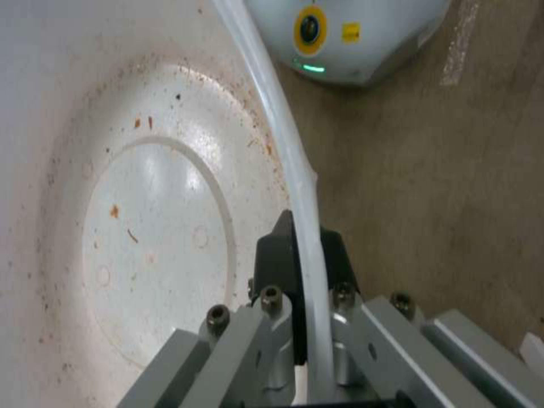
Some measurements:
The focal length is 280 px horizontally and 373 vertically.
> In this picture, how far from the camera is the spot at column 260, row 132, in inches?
About 6.4 inches
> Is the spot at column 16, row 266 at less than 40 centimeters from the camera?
Yes
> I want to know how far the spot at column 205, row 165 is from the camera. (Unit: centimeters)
About 17.2 centimeters
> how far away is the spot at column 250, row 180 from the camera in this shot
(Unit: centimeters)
About 16.7 centimeters
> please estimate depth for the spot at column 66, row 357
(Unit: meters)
About 0.182 meters
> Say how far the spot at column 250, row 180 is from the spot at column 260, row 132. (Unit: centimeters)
About 2.2 centimeters
